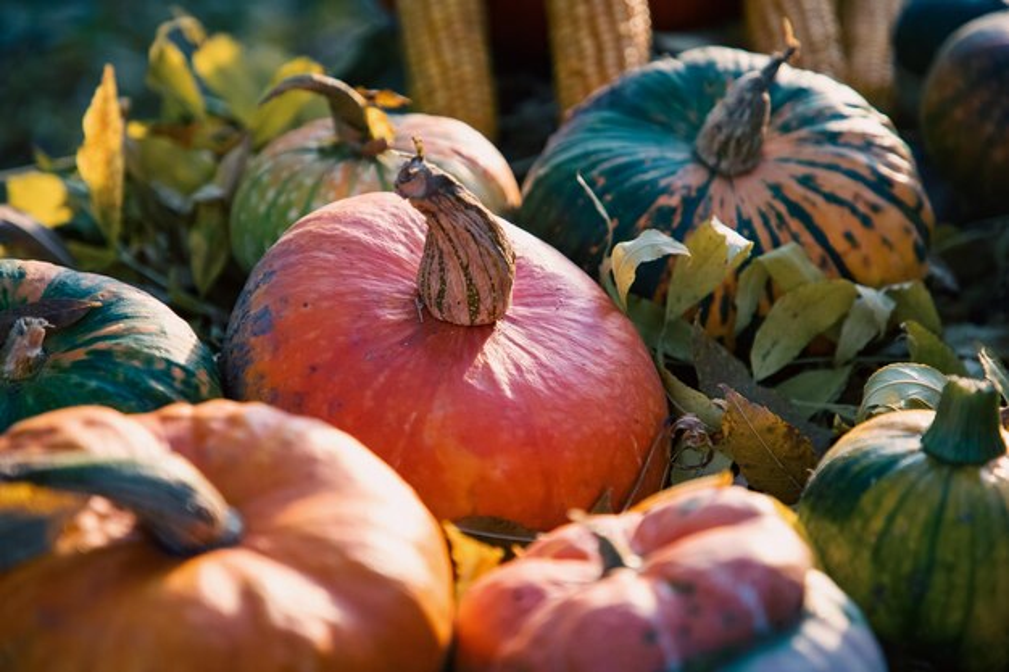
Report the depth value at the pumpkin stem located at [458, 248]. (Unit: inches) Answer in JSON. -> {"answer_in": 30.0}
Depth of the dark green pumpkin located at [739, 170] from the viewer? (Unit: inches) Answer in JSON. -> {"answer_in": 35.6}
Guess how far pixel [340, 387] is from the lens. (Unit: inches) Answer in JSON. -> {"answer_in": 29.9}
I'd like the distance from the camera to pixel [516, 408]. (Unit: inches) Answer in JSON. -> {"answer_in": 29.8}
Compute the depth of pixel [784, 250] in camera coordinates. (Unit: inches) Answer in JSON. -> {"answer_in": 34.3}
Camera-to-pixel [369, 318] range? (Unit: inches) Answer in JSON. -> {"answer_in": 30.6}
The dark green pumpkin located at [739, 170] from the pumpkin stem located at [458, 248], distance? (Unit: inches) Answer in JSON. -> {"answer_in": 7.6}
